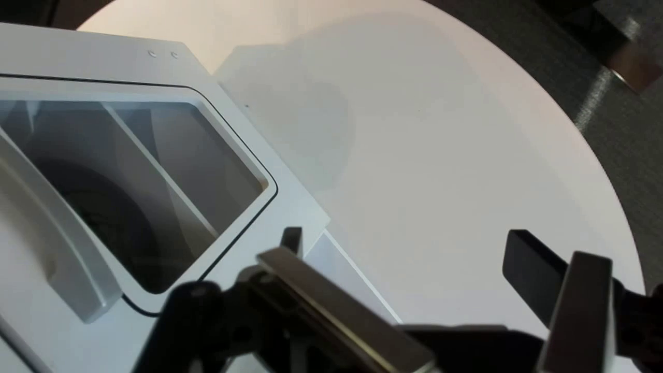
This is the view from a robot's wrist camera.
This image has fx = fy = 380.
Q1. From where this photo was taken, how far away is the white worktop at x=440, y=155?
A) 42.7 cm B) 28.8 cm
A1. A)

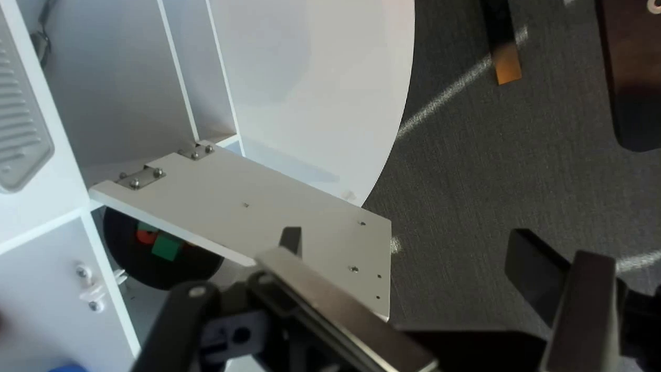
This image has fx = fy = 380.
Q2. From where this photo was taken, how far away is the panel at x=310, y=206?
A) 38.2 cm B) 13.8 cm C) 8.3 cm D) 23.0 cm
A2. A)

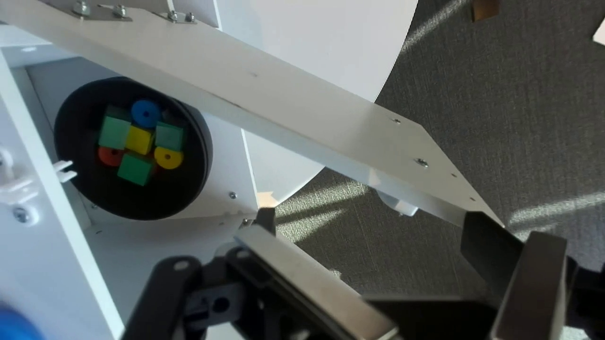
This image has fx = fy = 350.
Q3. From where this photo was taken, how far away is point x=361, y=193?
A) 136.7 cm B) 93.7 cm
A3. A)

